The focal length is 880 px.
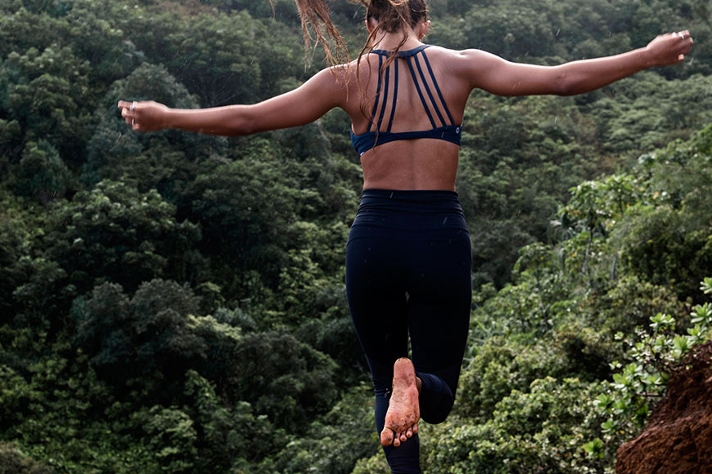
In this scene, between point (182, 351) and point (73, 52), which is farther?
point (73, 52)

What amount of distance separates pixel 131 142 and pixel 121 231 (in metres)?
3.14

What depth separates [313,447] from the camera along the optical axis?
595 inches

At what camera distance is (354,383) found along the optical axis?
18.8 meters

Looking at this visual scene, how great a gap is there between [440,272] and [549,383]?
533 centimetres

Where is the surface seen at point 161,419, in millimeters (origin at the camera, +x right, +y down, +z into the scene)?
(-3780, 3546, 16814)

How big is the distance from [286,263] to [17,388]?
7096 mm

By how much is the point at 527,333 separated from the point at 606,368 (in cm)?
316

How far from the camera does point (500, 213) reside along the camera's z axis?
22303mm

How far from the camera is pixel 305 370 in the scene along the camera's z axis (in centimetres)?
1807

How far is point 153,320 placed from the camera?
1742 centimetres

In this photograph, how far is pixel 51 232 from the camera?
759 inches

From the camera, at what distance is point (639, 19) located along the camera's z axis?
30.1 metres

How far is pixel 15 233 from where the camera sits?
740 inches

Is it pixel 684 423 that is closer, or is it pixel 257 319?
pixel 684 423

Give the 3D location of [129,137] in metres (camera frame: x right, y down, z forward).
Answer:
(-5.64, -2.48, 21.42)

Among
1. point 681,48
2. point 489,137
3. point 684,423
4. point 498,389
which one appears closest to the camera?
point 681,48

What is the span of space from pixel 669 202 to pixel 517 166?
13.7m

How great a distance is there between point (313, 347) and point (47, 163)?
784 cm

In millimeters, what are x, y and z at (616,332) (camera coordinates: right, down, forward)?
(2385, 876, 8298)

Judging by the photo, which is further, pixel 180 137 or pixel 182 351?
pixel 180 137

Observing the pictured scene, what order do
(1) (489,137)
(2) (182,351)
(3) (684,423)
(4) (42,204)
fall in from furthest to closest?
1. (1) (489,137)
2. (4) (42,204)
3. (2) (182,351)
4. (3) (684,423)

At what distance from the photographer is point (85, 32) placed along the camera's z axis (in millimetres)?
23538
